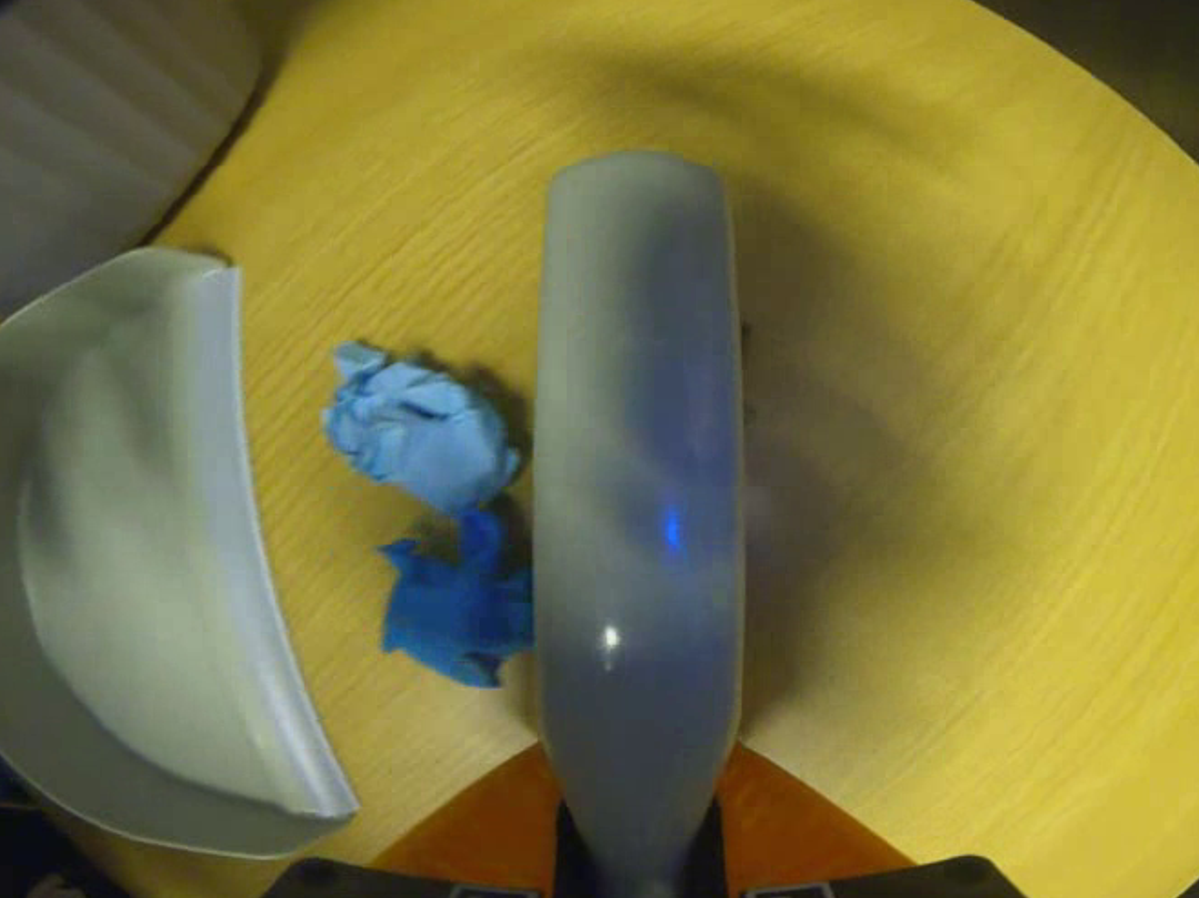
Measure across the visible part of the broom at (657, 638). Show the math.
Physical size ~ 3.5 cm
Opposite edges: (536, 640), (743, 638)
Size in pixels = sqrt((743 - 536)**2 + (640 - 638)**2) = 207 px
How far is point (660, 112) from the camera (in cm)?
12.2
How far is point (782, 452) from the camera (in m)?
0.126
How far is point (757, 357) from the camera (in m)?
0.125
